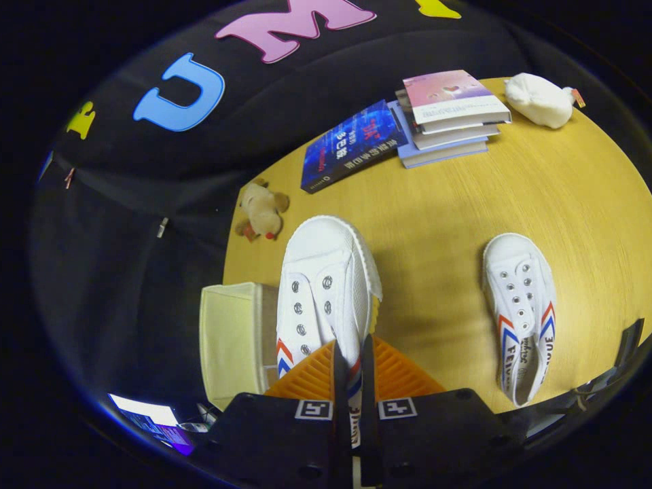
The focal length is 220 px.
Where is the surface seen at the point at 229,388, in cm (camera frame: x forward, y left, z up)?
(32.1, 20.5, -31.7)

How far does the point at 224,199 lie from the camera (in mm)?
989

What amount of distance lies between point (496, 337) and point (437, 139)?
354mm

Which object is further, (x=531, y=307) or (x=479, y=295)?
(x=479, y=295)

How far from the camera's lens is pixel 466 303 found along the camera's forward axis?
238 millimetres

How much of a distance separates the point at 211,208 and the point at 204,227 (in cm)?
11.6

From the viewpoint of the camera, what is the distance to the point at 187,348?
73.0 cm

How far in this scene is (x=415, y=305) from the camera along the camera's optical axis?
0.283 m

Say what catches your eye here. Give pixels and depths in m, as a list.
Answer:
- box [231, 339]: 0.380 m

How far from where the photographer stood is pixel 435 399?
0.181ft

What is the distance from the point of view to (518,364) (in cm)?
12.9

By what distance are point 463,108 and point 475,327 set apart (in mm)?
373

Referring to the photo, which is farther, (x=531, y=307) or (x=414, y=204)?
(x=414, y=204)

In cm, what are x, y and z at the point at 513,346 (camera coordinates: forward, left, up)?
(14.5, -19.0, -12.2)

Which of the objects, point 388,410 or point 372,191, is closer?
point 388,410

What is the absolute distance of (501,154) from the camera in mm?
257

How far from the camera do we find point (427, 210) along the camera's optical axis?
1.056ft

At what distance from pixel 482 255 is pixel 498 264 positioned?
47 millimetres
